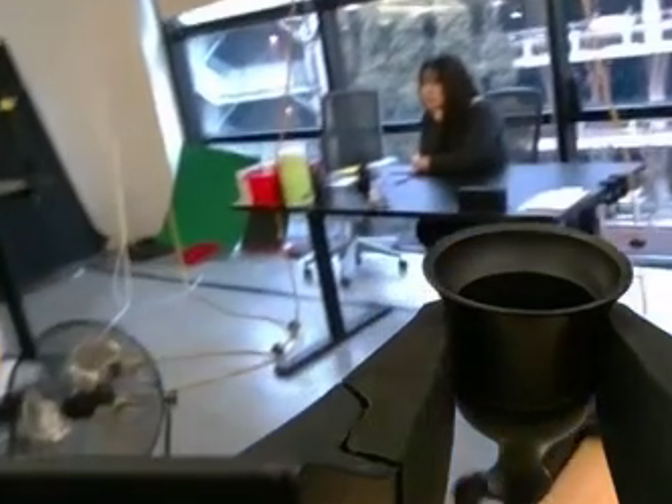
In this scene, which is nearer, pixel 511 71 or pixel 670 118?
pixel 670 118

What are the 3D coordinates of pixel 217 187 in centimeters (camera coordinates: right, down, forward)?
(-80.6, -46.3, 482.8)

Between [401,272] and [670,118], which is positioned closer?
[670,118]

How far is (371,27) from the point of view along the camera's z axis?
4227 mm

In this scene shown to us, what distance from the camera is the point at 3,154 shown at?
3.395 meters

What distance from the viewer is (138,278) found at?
192.09 inches

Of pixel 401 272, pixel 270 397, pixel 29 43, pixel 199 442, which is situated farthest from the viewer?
pixel 29 43

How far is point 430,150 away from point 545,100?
116.0 centimetres

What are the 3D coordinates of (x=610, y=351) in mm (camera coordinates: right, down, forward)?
(39, 14, 89)

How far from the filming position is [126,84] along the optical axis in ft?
16.600

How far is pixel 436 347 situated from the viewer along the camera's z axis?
85 mm

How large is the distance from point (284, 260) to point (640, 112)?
8.367ft

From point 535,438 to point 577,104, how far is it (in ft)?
12.255

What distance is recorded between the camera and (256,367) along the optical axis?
3.160 meters

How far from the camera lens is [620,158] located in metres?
3.414

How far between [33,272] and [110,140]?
108.6cm

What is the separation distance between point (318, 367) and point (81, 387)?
99.9 centimetres

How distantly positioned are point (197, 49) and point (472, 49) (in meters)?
2.285

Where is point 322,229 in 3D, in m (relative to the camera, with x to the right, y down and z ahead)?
(-0.049, -0.106, 3.111)

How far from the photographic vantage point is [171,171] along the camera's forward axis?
528.3cm

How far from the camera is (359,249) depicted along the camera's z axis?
14.688 feet

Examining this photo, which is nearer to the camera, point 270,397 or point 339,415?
point 339,415

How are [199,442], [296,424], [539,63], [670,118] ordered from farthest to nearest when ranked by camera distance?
[539,63] > [670,118] > [199,442] > [296,424]
